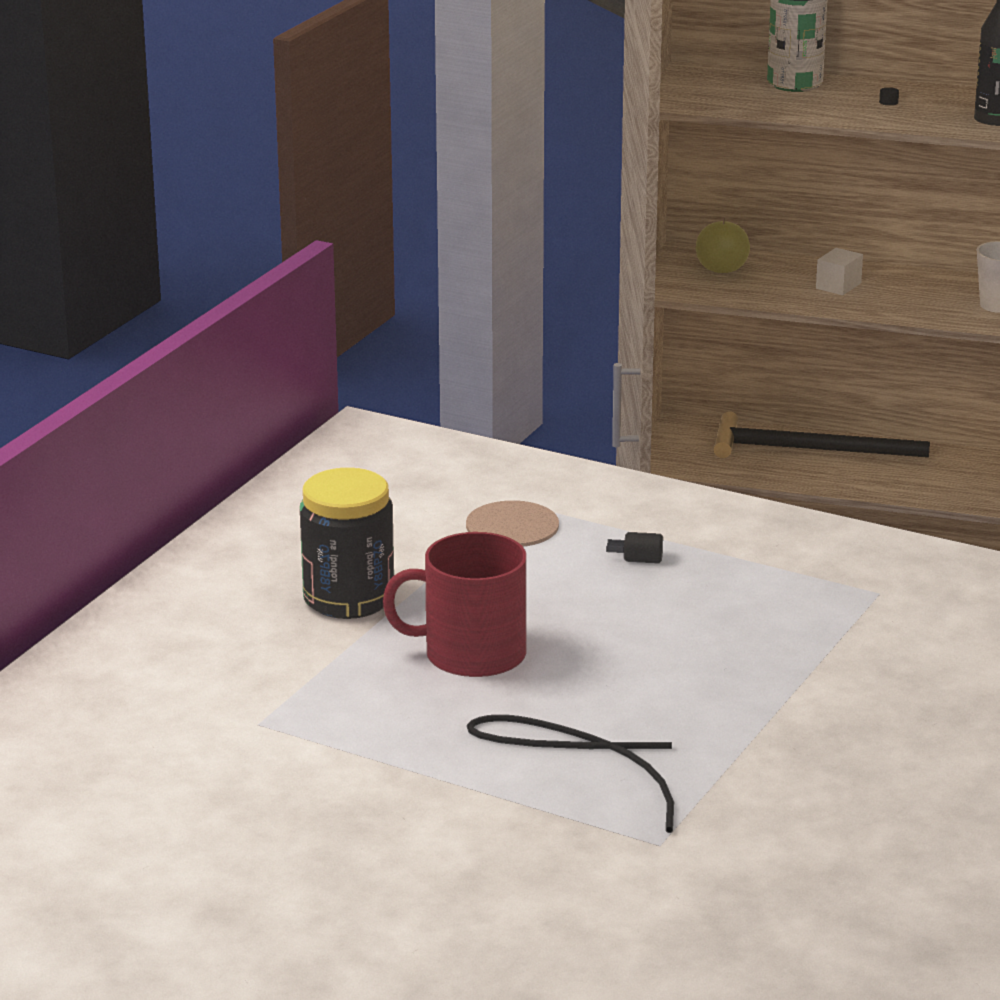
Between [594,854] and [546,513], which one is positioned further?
[546,513]

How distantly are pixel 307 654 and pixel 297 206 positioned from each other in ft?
8.713

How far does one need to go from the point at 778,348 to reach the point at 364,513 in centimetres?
191.3

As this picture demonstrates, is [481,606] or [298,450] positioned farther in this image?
[298,450]

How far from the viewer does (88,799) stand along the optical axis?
7.327ft

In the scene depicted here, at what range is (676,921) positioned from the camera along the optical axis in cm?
208.5

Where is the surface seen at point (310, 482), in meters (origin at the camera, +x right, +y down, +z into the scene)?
(-0.168, -0.016, 2.476)

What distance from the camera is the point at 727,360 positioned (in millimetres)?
4295

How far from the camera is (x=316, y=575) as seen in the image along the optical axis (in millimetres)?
2476

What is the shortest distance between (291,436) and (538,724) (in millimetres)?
615

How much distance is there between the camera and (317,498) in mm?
2448

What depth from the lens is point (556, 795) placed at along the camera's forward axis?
2237mm

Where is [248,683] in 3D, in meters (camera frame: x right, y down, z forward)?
(-0.216, 0.157, 2.393)

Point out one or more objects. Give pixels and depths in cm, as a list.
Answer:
- charger (638, 547): 257.0 cm

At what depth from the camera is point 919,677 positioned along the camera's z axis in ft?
7.873

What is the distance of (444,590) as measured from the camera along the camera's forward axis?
2372 mm

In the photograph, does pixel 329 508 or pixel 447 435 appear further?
pixel 447 435

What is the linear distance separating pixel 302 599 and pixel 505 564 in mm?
206
